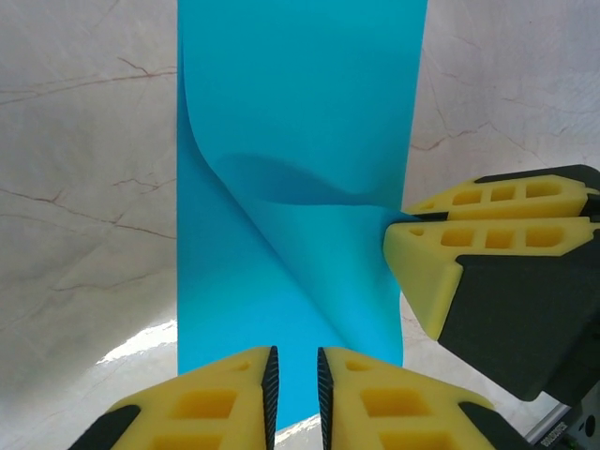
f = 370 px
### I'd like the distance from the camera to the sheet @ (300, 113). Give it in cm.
12.3 cm

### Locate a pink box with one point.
Can't see any pink box

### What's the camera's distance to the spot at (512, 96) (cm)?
20.0 cm

